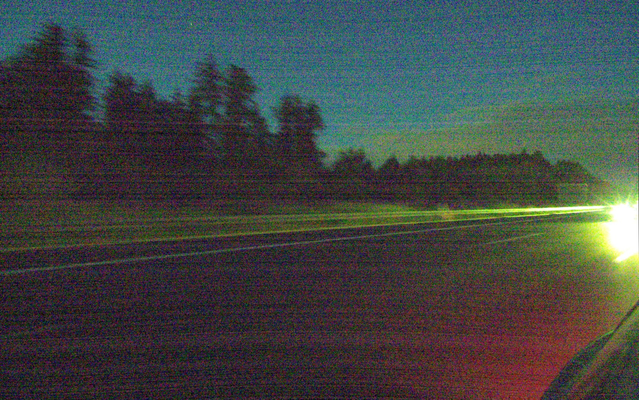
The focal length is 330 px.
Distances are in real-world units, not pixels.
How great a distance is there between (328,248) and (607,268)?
651cm

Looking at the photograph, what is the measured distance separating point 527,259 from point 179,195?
1814 centimetres

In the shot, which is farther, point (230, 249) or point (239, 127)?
point (239, 127)

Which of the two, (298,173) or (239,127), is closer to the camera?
(298,173)

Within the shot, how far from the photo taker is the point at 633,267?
287 inches

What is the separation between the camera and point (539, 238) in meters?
12.8

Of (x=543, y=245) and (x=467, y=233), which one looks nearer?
(x=543, y=245)

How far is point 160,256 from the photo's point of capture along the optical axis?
321 inches

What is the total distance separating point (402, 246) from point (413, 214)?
458 inches

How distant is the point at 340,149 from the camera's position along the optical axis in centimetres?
5784

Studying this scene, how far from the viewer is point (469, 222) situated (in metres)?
21.5

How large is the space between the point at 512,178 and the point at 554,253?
74.7 meters

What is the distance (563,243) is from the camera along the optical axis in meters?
11.2

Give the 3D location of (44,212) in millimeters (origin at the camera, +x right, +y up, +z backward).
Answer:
(-10340, -586, -12618)

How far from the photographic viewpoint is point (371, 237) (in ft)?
41.7

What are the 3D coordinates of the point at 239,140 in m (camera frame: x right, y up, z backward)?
(-13.84, 9.84, -60.32)

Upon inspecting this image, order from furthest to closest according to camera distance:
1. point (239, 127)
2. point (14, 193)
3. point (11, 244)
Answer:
point (239, 127) → point (14, 193) → point (11, 244)

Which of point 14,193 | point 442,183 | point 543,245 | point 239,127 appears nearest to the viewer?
point 543,245

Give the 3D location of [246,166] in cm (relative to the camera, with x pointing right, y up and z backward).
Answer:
(-947, 392, -4527)

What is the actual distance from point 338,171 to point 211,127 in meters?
27.1

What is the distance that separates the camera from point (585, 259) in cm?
809

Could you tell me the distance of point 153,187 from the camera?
19.7 meters

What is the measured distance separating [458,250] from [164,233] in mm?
9766
